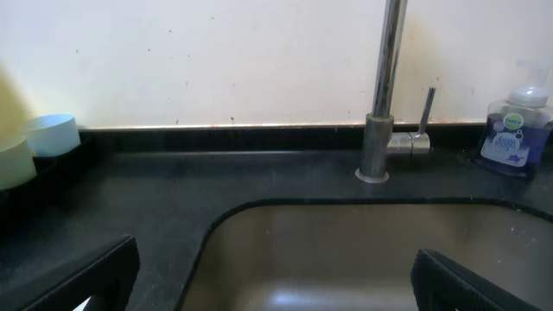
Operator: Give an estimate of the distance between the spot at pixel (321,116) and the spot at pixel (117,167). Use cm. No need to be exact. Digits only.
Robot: 36
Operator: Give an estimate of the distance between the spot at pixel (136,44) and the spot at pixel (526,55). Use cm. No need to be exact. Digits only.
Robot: 60
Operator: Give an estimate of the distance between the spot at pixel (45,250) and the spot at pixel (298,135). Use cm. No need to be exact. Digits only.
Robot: 37
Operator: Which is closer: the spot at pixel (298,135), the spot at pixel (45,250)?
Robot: spot at pixel (45,250)
